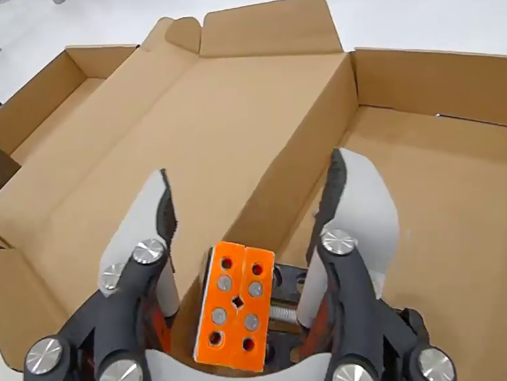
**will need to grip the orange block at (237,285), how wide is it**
Probably around 3 centimeters.

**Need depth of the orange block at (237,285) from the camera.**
16 centimeters.

